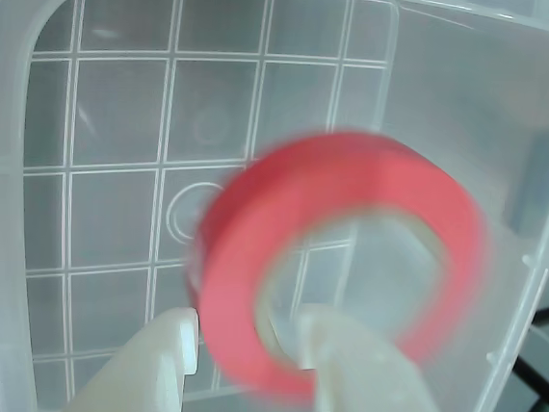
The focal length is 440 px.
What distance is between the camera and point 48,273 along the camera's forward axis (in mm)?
154

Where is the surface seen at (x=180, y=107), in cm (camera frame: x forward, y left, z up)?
(15.1, 3.3, 3.5)

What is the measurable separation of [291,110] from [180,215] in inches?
2.41

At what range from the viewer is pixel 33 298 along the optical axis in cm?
15.5

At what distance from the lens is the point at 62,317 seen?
16.5cm

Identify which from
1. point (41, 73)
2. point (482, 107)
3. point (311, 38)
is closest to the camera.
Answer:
point (41, 73)

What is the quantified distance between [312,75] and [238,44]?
36mm

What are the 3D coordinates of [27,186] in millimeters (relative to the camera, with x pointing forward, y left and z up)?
(134, 86, 6)

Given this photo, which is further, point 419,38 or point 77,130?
point 419,38

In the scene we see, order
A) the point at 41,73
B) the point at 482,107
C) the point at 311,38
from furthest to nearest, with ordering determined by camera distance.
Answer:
1. the point at 482,107
2. the point at 311,38
3. the point at 41,73

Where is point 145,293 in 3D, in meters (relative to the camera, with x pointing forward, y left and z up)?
(0.181, 0.055, -0.038)

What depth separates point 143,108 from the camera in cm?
14.4

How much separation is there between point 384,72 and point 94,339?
180 mm

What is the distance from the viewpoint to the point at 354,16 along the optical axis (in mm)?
168

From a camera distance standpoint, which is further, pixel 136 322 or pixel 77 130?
pixel 136 322

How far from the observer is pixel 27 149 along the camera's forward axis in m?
0.13

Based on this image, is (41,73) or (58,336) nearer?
(41,73)

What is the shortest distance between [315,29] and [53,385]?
20.1 cm

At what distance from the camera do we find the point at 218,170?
0.562 ft

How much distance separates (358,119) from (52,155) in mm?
131

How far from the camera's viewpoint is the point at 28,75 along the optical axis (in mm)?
118

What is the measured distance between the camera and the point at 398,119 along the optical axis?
0.684ft

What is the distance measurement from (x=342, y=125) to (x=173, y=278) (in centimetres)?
10.0
